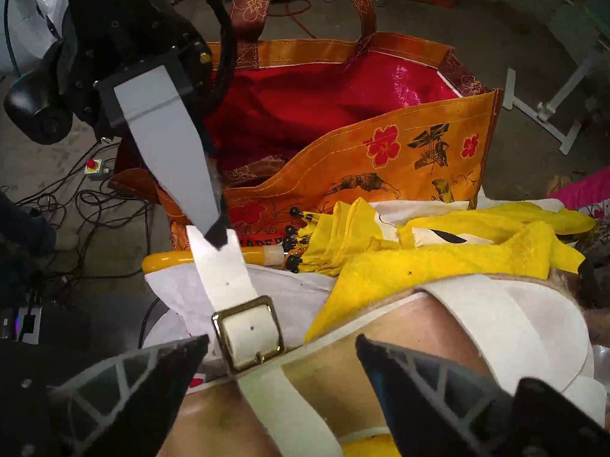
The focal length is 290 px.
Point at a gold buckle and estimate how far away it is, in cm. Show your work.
Position in the image: (263, 301)
Edges: (238, 305), (260, 363)
Size in pixels = √((260 − 238)² + (363 − 305)²) = 62 px
Actual size ≈ 2.7 cm
Distance = focal length × actual size / size in pixels = 290 × 2.7 / 62 = 12.6 cm
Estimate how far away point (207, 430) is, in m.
0.142
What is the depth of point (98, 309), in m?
1.054
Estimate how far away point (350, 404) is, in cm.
14.7
